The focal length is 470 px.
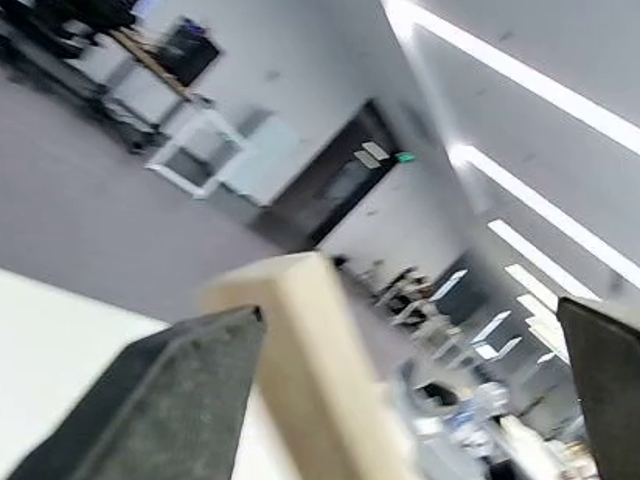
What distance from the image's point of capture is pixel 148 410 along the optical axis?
60mm

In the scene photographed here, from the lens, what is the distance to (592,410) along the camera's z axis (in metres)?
0.076

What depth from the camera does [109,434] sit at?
0.055 m

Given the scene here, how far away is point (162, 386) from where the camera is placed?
0.063 meters

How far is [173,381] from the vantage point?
66 mm

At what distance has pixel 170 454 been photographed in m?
0.064

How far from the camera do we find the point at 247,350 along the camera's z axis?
0.298 ft

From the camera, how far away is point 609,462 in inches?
2.72

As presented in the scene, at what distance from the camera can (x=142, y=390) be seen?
0.199 ft
